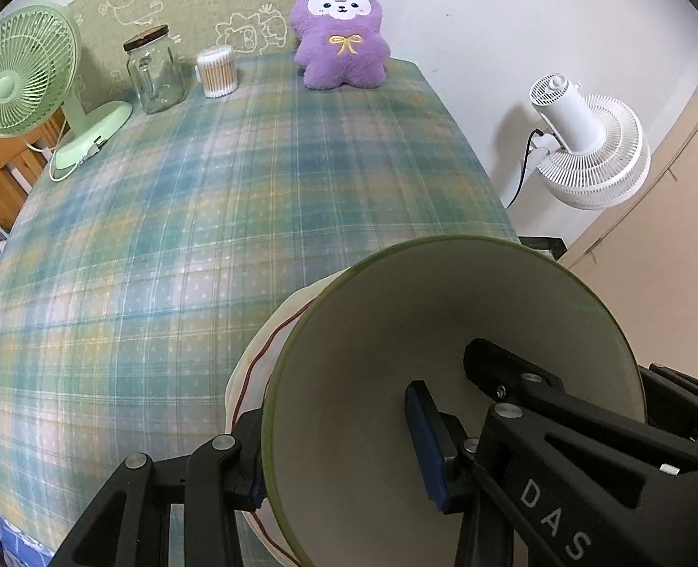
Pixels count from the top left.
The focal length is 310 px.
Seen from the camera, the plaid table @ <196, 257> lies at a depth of 23.4 centimetres.
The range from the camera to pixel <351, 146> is 30.7 centimetres.
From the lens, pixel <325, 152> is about 29.9 centimetres away.
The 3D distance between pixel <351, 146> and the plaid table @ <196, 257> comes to 19.5 centimetres.
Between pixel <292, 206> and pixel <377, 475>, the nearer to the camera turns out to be pixel <377, 475>.
